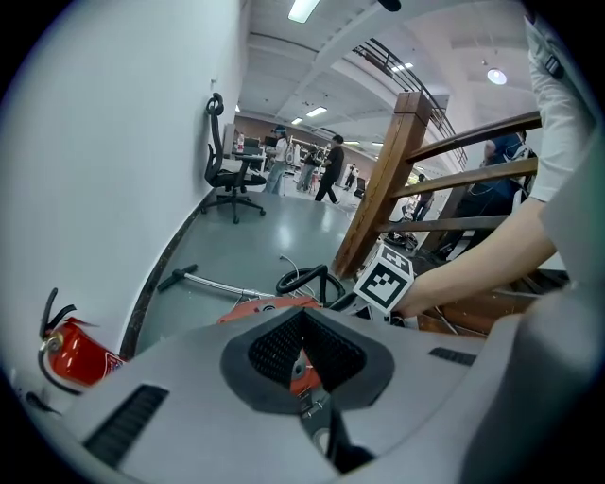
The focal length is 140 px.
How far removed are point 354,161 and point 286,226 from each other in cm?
515.3

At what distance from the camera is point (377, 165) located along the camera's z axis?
72.5cm

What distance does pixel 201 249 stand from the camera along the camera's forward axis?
929 millimetres

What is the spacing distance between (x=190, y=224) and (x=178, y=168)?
52.7cm

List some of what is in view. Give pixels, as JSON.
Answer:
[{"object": "vacuum", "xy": [268, 307]}]

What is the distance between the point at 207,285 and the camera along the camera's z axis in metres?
0.66

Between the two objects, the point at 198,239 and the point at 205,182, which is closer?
the point at 198,239

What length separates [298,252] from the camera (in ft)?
4.00

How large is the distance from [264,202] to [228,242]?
1.10m

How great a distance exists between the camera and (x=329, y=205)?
2908 millimetres

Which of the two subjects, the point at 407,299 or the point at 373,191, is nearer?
the point at 407,299

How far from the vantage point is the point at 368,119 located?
3156mm

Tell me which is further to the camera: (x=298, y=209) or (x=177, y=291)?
(x=298, y=209)

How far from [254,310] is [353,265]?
0.87m

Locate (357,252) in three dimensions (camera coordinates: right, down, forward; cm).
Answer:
(37.6, 8.7, 92.7)

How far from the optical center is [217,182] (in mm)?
1147

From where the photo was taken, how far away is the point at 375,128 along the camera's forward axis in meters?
3.48

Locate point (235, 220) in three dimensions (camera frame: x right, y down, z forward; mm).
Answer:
(-645, -189, 1317)
